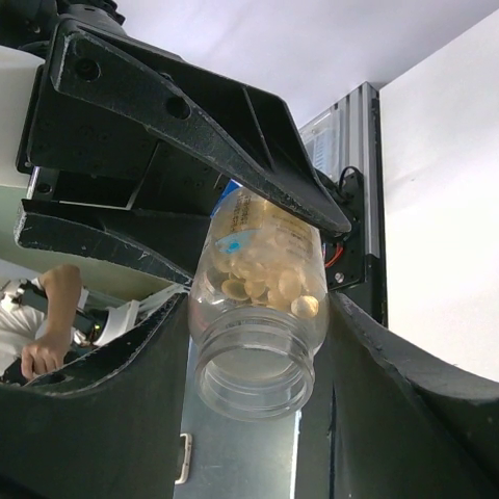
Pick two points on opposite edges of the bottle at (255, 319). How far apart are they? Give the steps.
Real span ≈ 7.8 cm
Opposite edges: (232, 417), (282, 210)
Apparent span = √((282 - 232)² + (417 - 210)²) = 213 px
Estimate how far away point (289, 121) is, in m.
0.195
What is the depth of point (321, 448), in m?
0.508
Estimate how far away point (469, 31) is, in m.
0.604
